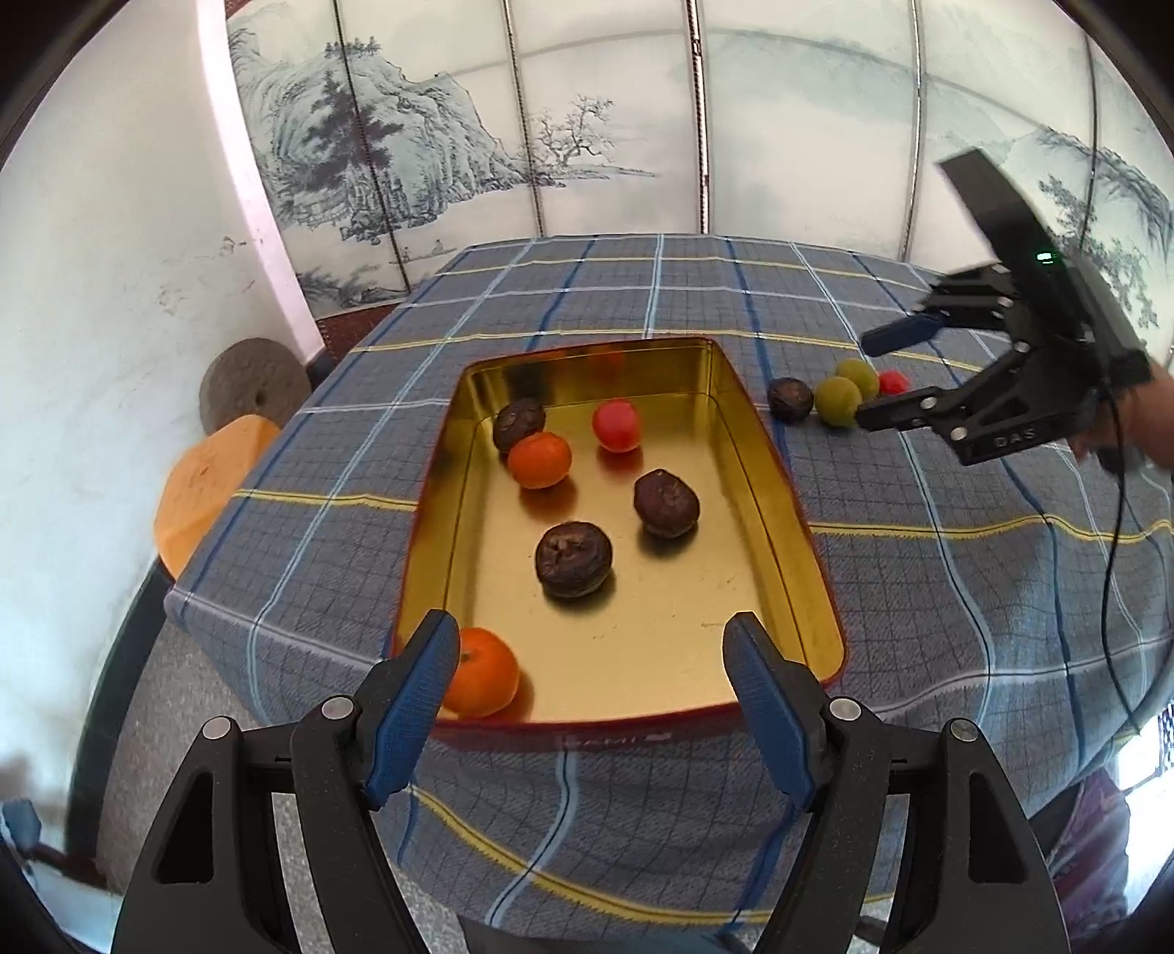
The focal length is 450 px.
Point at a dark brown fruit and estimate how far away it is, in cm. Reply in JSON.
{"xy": [572, 558], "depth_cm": 21.2}
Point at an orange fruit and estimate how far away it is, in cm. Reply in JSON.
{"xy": [540, 459], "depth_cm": 25.3}
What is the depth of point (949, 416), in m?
0.16
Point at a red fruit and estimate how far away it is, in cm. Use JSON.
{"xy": [613, 422], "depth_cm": 27.3}
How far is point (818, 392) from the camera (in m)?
0.28
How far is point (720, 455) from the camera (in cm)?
28.0
